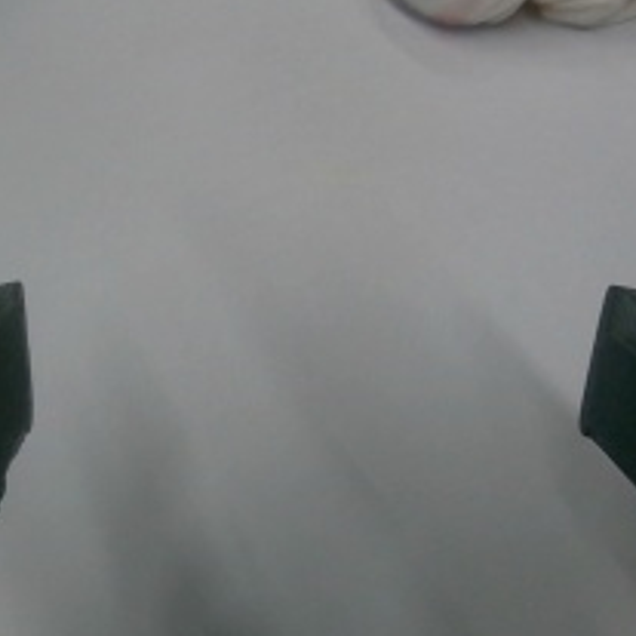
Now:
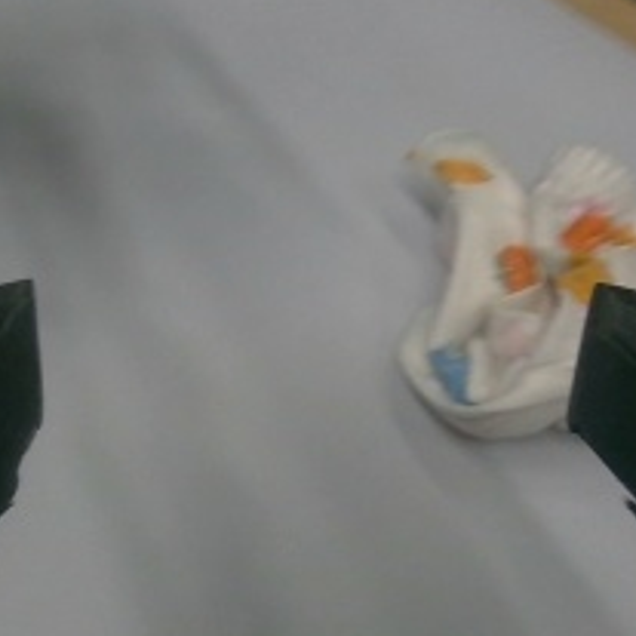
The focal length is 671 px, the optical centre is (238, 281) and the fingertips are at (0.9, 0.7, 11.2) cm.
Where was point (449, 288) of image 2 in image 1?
out of view
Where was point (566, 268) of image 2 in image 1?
out of view
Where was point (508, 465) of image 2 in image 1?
[497, 53]
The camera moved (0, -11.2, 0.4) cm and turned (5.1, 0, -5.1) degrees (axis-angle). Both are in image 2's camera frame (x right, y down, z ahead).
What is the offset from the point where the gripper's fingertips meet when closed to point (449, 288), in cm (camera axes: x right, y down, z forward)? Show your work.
Same point in image 1: out of view, so can't triangulate
Depth ~ 23.8 cm
Right of the camera = (x - centre x) * depth / focal length = (449 - 238) * 23.8 / 671 = 7.5 cm
Down from the camera = (y - centre y) * depth / focal length = (288 - 281) * 23.8 / 671 = 0.2 cm
From the fingertips = (right, down, depth) - fingertips = (7.5, 0.2, 23.8) - (0.9, 0.7, 11.2) = (6.6, -0.5, 12.6) cm
If I closed now, would that point be between the fingertips? no
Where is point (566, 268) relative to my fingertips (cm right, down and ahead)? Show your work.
Same point in image 1: out of view, so can't triangulate
Depth ~ 22.1 cm
Right of the camera = (x - centre x) * depth / focal length = (566 - 238) * 22.1 / 671 = 10.8 cm
Down from the camera = (y - centre y) * depth / focal length = (268 - 281) * 22.1 / 671 = -0.4 cm
From the fingertips = (right, down, depth) - fingertips = (10.8, -0.4, 22.1) - (0.9, 0.7, 11.2) = (9.9, -1.1, 10.9) cm
If I closed now, would that point be between the fingertips? no
